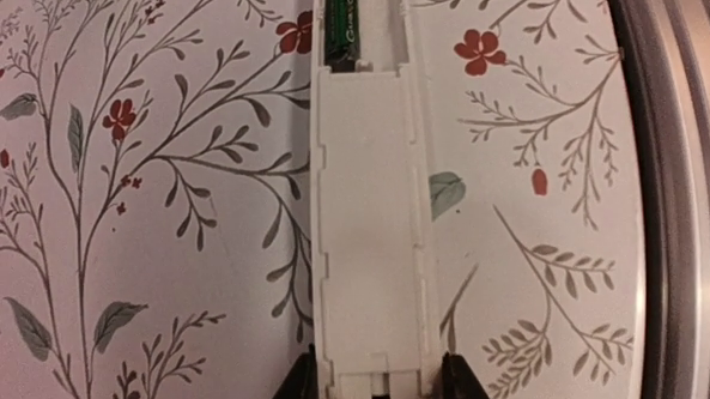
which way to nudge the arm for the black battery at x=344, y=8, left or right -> Left, as far as I can tell.
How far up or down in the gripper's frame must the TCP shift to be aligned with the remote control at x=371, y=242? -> It's 3.1 cm up.
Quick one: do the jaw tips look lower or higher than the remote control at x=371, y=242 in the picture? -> The jaw tips are lower in the picture.
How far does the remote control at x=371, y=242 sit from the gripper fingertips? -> roughly 3.4 cm
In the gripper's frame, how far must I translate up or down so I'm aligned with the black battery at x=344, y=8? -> Go 8.0 cm up.
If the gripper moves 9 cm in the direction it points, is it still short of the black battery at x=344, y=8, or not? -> no
